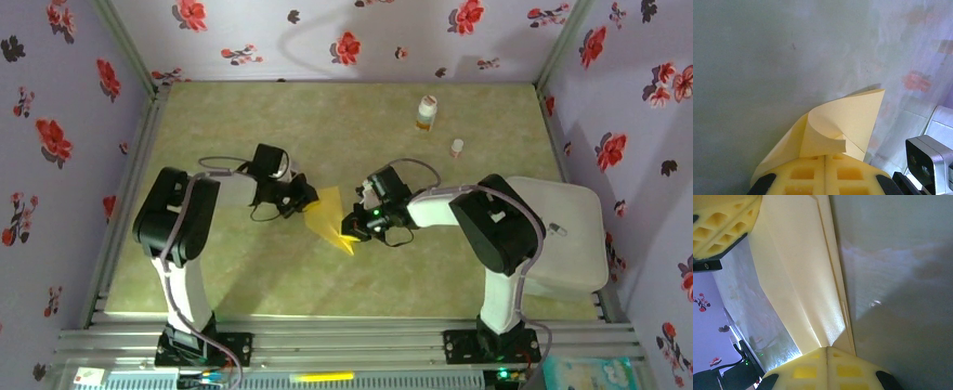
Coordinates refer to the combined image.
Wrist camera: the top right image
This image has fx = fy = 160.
- left/right shift for the paper seen at 855,113: right 2 centimetres
- the paper seen at 855,113 z distance from camera: 10 centimetres
